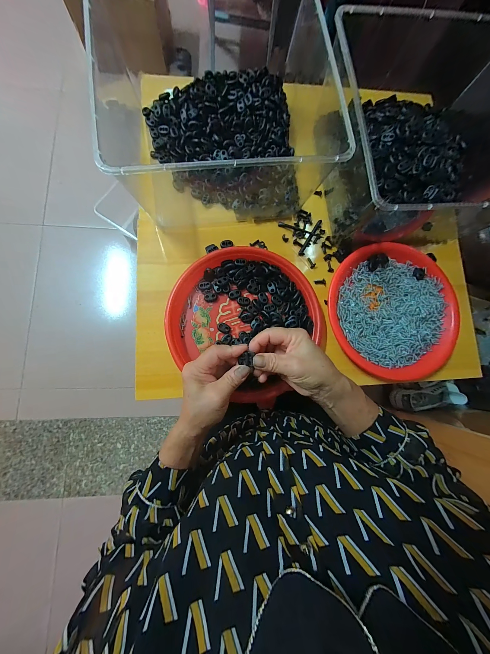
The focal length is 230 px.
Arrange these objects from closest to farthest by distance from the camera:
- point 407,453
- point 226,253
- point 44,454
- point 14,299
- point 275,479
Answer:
point 275,479, point 407,453, point 226,253, point 44,454, point 14,299

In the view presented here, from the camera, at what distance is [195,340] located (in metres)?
0.37

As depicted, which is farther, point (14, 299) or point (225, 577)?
point (14, 299)

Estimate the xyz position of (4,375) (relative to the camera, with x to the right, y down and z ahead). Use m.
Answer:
(-1.043, 0.210, 1.001)

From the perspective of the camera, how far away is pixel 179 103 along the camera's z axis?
16.15 inches

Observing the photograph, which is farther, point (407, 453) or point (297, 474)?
point (407, 453)

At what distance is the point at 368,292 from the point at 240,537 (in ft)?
1.27

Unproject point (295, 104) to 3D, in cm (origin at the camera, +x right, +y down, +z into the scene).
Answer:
(8.9, -39.3, 40.7)

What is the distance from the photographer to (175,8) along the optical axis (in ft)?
3.57

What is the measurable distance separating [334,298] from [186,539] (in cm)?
35.5

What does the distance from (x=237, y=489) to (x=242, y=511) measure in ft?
0.06

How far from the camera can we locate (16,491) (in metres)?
0.76

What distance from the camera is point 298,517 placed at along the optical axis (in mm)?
210

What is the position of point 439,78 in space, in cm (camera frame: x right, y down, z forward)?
(40.4, -51.6, 47.9)

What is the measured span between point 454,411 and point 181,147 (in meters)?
1.25

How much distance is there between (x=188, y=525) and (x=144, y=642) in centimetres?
6.5

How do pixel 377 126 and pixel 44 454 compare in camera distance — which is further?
pixel 44 454

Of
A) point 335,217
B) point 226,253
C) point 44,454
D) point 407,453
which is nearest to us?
point 407,453

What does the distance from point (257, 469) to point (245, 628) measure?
10.7cm

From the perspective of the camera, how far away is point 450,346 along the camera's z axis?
0.40 metres

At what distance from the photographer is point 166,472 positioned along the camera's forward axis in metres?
0.28

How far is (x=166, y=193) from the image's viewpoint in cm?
40.2

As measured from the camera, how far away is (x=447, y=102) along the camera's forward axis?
46.1 cm
